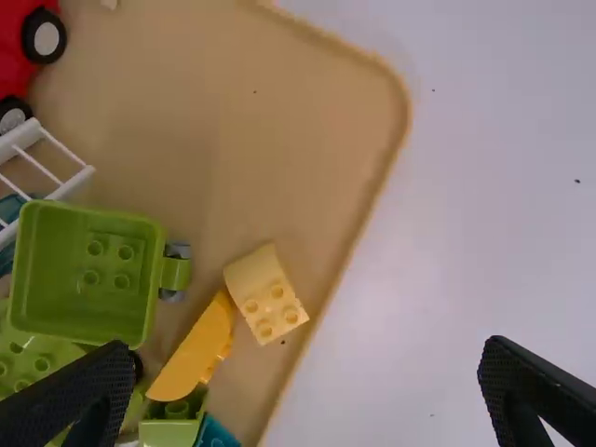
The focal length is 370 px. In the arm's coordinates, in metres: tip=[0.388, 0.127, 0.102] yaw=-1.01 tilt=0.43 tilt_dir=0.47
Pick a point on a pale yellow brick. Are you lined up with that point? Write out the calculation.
Pale yellow brick: at (265, 293)
Where the gripper would land: (298, 277)
Offset right in the image ≈ -0.018 m
Offset up in the image ≈ -0.005 m
Image right, in the arm's axes = (cos(yaw), sin(yaw)) = (cos(-1.01), sin(-1.01)) = (0.532, -0.847)
Image up, in the arm's axes = (-sin(yaw), cos(yaw)) = (0.847, 0.532)
Move = offset right × image right + offset up × image up = -0.018 × (0.532, -0.847) + (-0.005) × (0.847, 0.532) = (-0.014, 0.013) m
Goal = tip + move = (0.388, 0.127) + (-0.014, 0.013) = (0.374, 0.140) m
Length of the move = √((-0.014)² + 0.013²) = 0.019 m
Lined up (within 0.02 m)? 0.019 < 0.02, so yes
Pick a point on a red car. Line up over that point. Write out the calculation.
Red car: at (19, 47)
Where the gripper would land: (298, 277)
Offset right in the image ≈ -0.141 m
Offset up in the image ≈ 0.124 m
Image right, in the arm's axes = (cos(yaw), sin(yaw)) = (cos(-1.01), sin(-1.01)) = (0.532, -0.847)
Image up, in the arm's axes = (-sin(yaw), cos(yaw)) = (0.847, 0.532)
Move = offset right × image right + offset up × image up = -0.141 × (0.532, -0.847) + 0.124 × (0.847, 0.532) = (0.030, 0.185) m
Goal = tip + move = (0.388, 0.127) + (0.030, 0.185) = (0.418, 0.312) m
Length of the move = √(0.030² + 0.185²) = 0.187 m
Lined up before the move (within 0.02 m)? 0.187 ≥ 0.02, so no
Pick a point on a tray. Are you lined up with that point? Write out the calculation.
Tray: at (224, 122)
Where the gripper would land: (298, 277)
Offset right in the image ≈ -0.043 m
Offset up in the image ≈ 0.093 m
Image right, in the arm's axes = (cos(yaw), sin(yaw)) = (cos(-1.01), sin(-1.01)) = (0.532, -0.847)
Image up, in the arm's axes = (-sin(yaw), cos(yaw)) = (0.847, 0.532)
Move = offset right × image right + offset up × image up = -0.043 × (0.532, -0.847) + 0.093 × (0.847, 0.532) = (0.056, 0.086) m
Goal = tip + move = (0.388, 0.127) + (0.056, 0.086) = (0.444, 0.213) m
Length of the move = √(0.056² + 0.086²) = 0.103 m
Lined up (within 0.02 m)? 0.103 ≥ 0.02, so no
